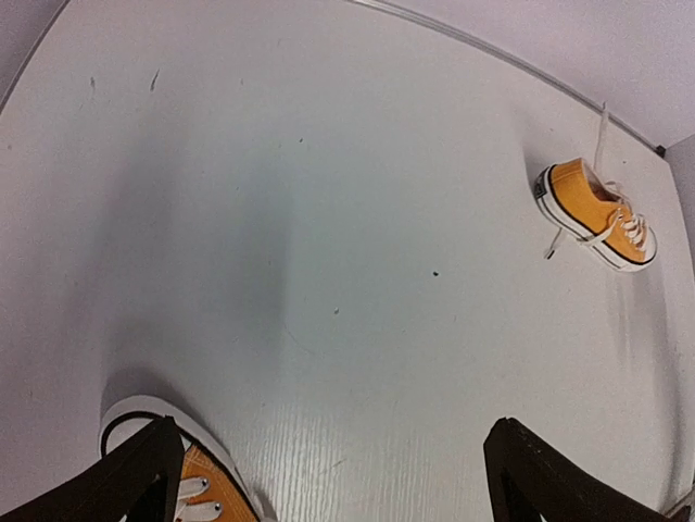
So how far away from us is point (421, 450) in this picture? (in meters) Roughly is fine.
0.27 meters
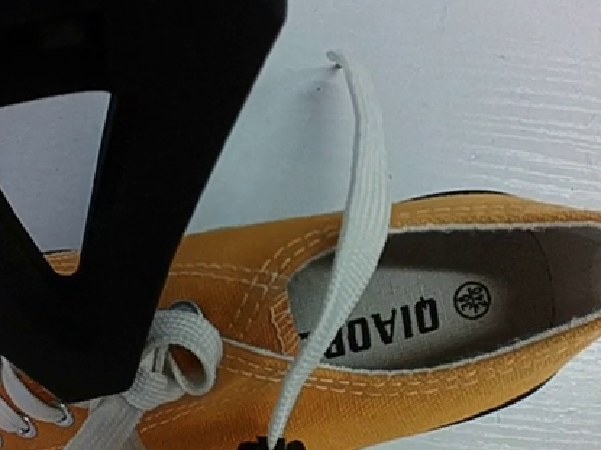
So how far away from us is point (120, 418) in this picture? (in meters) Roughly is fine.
0.10 meters
